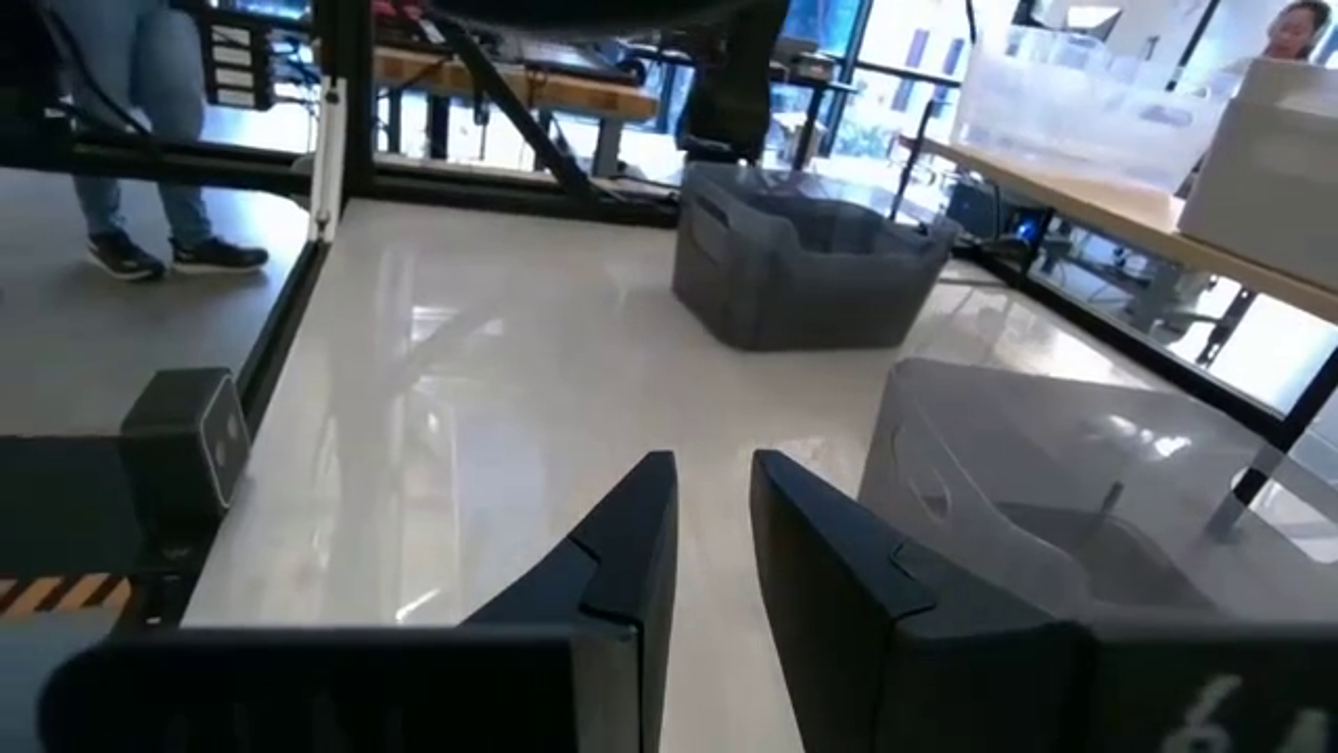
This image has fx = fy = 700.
Question: Exceeds 300 mm in width: the dark grey basket?
Answer: nope

